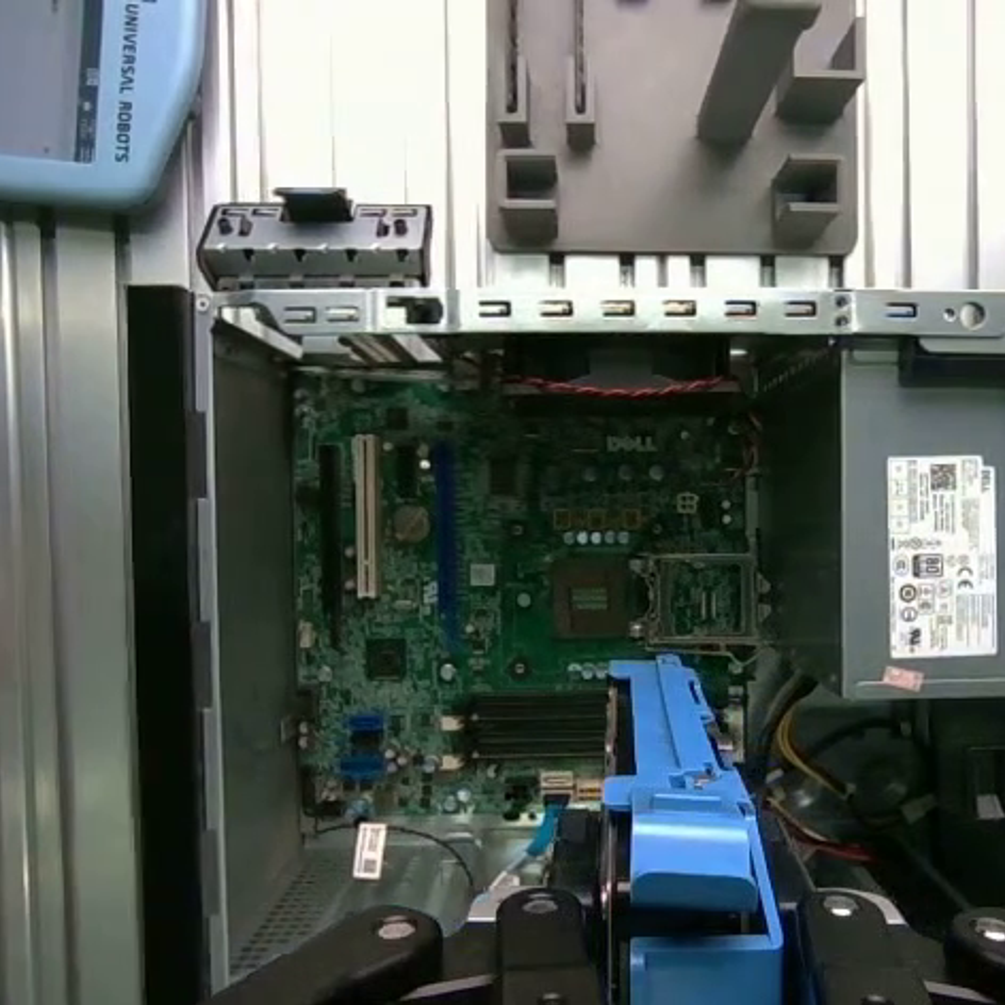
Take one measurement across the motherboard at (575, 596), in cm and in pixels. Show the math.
Real span ≈ 24.8 cm
Opposite edges: (297, 596), (763, 596)
Span in the image = 763 - 297 = 466 px
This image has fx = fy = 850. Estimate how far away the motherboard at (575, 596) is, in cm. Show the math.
Distance from the camera = focal length × real span / span in the image = 850 × 24.8 / 466 = 45.2 cm
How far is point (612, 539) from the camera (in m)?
0.45
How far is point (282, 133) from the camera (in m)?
0.46
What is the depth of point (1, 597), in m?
0.46
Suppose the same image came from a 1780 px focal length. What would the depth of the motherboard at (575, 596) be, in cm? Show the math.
Distance from the camera = focal length × real span / span in the image = 1780 × 24.8 / 466 = 94.7 cm
